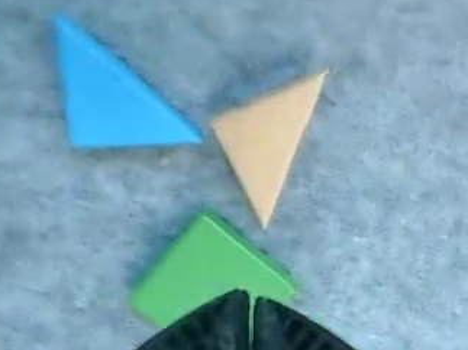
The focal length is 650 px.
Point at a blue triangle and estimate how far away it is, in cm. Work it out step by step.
Pixel: (106, 106)
Endpoints: (70, 140), (132, 73)
Span in the image = √((132 - 70)² + (140 - 73)²) = 91 px
Real span ≈ 2.4 cm
Depth = focal length · real span / span in the image = 650 · 2.4 / 91 = 17.1 cm
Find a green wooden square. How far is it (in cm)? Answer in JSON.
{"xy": [199, 268], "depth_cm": 18.3}
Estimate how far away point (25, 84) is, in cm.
17.6
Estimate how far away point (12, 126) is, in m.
0.18
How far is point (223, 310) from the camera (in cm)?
11.6
